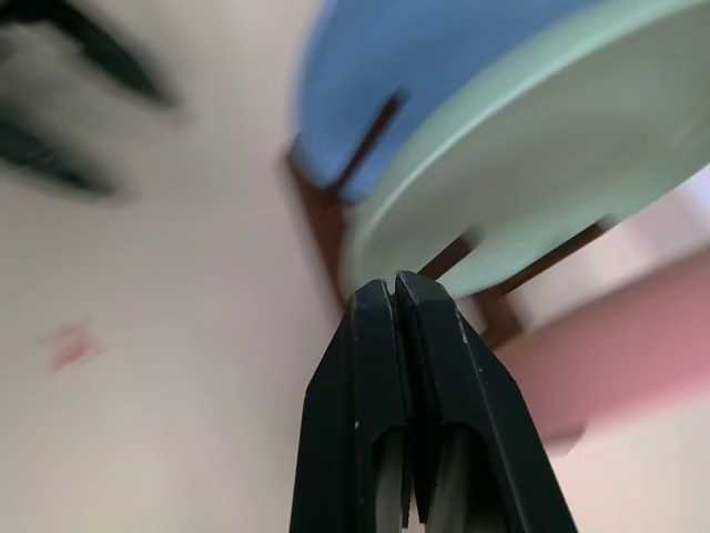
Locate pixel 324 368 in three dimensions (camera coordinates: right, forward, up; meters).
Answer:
(-0.004, 0.069, -0.016)

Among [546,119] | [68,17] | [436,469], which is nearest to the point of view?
[436,469]

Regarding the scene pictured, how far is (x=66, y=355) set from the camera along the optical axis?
0.17m

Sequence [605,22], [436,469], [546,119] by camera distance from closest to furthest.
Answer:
[436,469] → [605,22] → [546,119]

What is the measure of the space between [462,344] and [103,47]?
0.24 m

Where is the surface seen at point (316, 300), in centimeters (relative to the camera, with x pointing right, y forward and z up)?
(-1.7, 23.4, -1.8)

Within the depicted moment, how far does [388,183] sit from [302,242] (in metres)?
0.14

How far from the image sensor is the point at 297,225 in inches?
9.92

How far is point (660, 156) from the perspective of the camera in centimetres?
19.0

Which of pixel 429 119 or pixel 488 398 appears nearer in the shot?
pixel 488 398

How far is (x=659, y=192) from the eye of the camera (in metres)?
0.20

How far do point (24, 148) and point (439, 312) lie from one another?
0.614 feet

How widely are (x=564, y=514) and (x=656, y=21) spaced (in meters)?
0.11

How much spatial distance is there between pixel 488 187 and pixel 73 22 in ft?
0.68

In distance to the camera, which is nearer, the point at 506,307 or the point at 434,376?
the point at 434,376

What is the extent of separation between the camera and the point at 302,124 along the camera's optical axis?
0.20m

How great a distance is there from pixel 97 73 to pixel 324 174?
0.13 metres

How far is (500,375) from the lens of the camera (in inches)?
2.63

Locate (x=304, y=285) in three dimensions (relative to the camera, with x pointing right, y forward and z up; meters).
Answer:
(-0.024, 0.235, -0.011)

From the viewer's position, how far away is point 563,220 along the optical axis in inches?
8.16

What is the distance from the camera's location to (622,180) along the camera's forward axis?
197mm

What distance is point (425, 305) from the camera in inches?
2.95

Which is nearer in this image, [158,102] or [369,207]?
[369,207]
